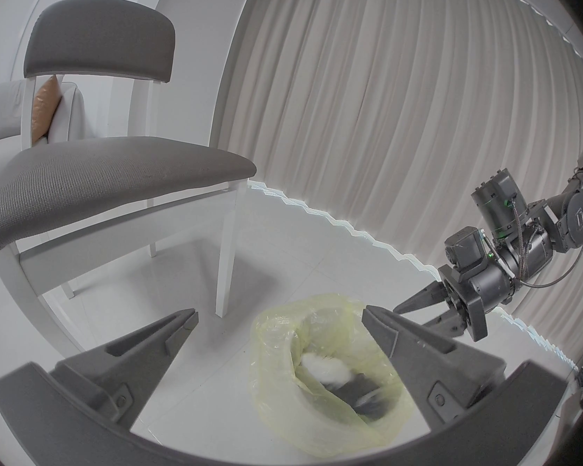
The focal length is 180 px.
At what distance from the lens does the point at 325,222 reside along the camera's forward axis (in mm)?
1396

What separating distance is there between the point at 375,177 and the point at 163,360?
1.391m

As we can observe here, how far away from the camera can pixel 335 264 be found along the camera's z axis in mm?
921

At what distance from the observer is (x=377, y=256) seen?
1153 millimetres

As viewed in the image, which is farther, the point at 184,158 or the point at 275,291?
the point at 275,291

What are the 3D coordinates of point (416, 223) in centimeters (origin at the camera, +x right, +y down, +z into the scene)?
(87.8, -5.9, 113.1)

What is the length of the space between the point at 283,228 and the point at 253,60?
1.700 m

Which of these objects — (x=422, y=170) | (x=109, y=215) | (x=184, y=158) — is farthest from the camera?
(x=422, y=170)

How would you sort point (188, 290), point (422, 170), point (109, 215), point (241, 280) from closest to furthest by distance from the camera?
point (109, 215), point (188, 290), point (241, 280), point (422, 170)

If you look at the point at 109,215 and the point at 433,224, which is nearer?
the point at 109,215

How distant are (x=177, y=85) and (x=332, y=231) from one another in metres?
1.906

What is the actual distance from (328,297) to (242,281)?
1.264ft

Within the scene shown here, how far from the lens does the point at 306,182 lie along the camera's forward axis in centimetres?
150.8

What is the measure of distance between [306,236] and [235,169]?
871 millimetres

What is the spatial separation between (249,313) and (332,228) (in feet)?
3.129

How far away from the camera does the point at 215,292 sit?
55.5 cm

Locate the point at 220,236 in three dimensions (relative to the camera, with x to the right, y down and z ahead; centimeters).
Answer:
(-34.3, 2.0, 83.4)

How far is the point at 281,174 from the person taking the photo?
1.578m

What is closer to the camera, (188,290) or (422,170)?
(188,290)

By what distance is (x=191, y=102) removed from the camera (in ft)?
4.481

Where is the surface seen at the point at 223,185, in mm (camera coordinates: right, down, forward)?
(-112, -79, 281)

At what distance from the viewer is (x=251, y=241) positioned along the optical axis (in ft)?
2.878

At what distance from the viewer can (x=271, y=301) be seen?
1.978 ft
